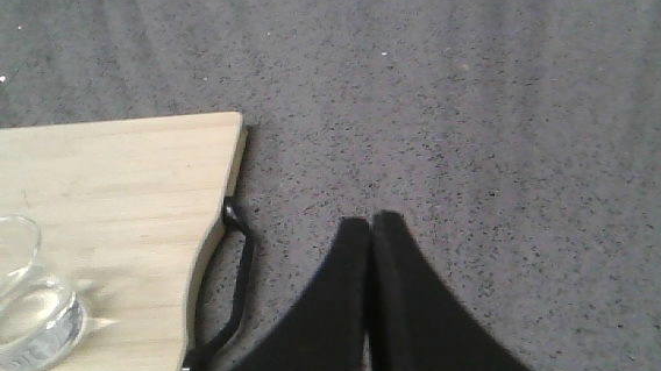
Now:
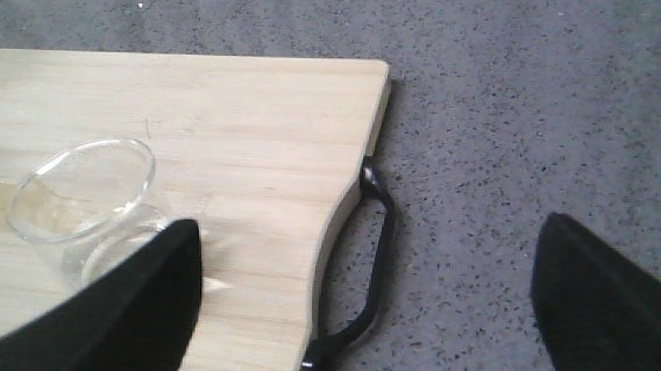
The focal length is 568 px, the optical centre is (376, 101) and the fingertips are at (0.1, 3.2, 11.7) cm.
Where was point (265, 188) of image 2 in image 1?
[140, 237]
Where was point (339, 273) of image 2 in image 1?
[210, 296]
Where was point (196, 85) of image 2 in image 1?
[67, 153]
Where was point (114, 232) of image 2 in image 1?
[9, 294]
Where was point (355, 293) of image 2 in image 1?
[224, 309]
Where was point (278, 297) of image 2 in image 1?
[158, 322]
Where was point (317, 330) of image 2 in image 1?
[194, 342]
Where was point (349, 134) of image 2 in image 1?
[211, 180]
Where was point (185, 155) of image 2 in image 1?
[65, 218]
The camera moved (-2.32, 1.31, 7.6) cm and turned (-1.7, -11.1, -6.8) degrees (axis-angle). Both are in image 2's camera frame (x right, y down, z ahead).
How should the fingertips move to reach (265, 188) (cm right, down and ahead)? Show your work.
In image 1: (140, 237)
Lens distortion: small, but the point shifts too little to triangulate reliably
Estimated depth ≈ 27.1 cm
Right of the camera = (x − centre x) × depth / focal length = (265 − 376) × 27.1 / 568 = -5.3 cm
Down from the camera = (y − centre y) × depth / focal length = (188 − 101) × 27.1 / 568 = 4.2 cm
Offset = (right, down, depth) − fingertips = (-5.3, 4.2, 27.1) − (0.1, 3.2, 11.7) = (-5.4, 1.0, 15.4) cm
Between the fingers? no
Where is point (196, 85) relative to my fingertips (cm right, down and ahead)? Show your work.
In image 1: (67, 153)
Lens distortion: small
With the camera's turn undone = (67, 153) rotated by (1.7, 11.1, 6.8) degrees = (195, 105)
Parallax in y = 105 − 85 = 20 px
Pixels from centre = 105 − 101 = 4 px
Depth = (focal length × move down − pixels from centre × move ahead) / parallax = (568 × 1.31 − 4 × 7.6) / 20 = (744.08 − 30.4) / 20 = 713.68 / 20 = 35.7 cm
Right of the camera = (x − centre x) × depth / focal length = (196 − 376) × 35.7 / 568 = -11.3 cm
Down from the camera = (y − centre y) × depth / focal length = (85 − 101) × 35.7 / 568 = -1.0 cm
Offset = (right, down, depth) − fingertips = (-11.3, -1.0, 35.7) − (0.1, 3.2, 11.7) = (-11.4, -4.2, 24.0) cm
Between the fingers? no
